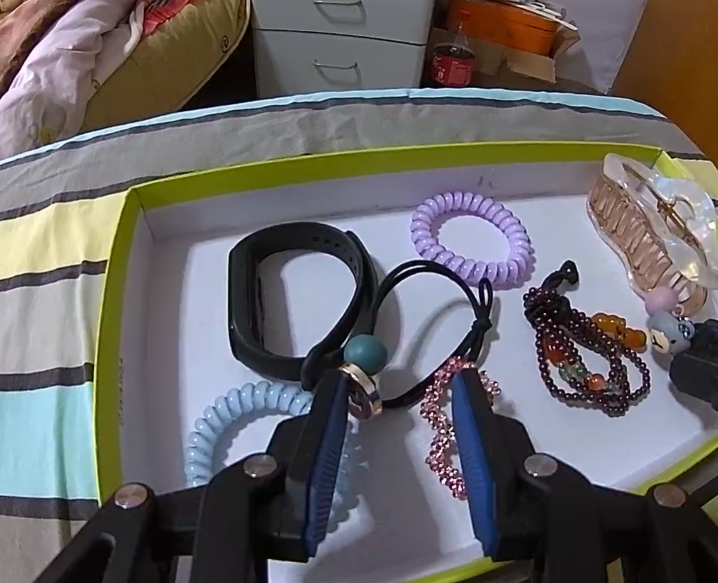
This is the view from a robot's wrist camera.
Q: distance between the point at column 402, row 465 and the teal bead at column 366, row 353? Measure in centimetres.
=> Around 3.9 cm.
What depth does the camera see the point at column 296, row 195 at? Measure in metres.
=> The depth is 0.176 m.
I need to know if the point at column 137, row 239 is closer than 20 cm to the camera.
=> Yes.
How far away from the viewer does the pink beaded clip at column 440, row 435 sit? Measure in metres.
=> Its depth is about 0.136 m.
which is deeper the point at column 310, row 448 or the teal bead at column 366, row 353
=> The teal bead at column 366, row 353, it's more distant.
